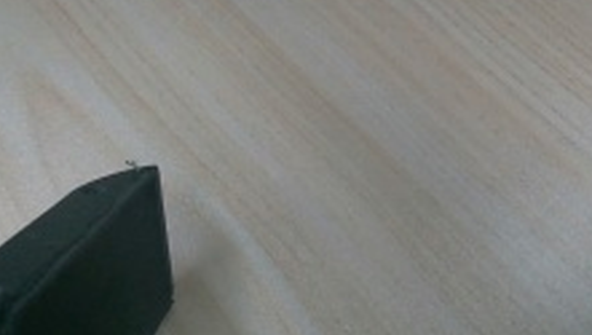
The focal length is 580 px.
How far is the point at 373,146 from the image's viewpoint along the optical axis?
0.370ft

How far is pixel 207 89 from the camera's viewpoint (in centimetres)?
12.3

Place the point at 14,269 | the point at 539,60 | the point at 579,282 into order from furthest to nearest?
1. the point at 539,60
2. the point at 579,282
3. the point at 14,269

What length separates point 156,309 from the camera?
0.09m

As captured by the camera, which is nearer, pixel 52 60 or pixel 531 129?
pixel 531 129

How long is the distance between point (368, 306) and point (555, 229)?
37 mm

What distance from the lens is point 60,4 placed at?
0.14 metres

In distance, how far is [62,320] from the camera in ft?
0.22

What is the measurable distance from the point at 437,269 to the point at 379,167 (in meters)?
0.02

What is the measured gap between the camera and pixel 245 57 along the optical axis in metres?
0.12

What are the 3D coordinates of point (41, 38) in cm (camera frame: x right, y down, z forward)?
(-5.4, -2.8, 13.3)

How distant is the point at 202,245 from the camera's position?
0.11 m

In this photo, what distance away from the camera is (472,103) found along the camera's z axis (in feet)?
0.38

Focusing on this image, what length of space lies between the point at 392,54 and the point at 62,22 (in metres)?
0.07

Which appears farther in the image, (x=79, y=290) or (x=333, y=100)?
(x=333, y=100)

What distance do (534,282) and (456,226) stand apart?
1.7 centimetres

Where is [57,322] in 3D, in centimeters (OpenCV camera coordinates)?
(-2.5, 1.6, 6.5)

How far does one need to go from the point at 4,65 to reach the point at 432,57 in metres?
0.09

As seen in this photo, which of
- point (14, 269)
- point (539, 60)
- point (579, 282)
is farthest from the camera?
point (539, 60)

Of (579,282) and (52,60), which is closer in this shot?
(579,282)

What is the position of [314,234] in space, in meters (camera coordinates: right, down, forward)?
(0.004, 0.012, 0.106)

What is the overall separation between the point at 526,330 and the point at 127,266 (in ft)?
0.21

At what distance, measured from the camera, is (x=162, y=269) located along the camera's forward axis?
0.09 meters
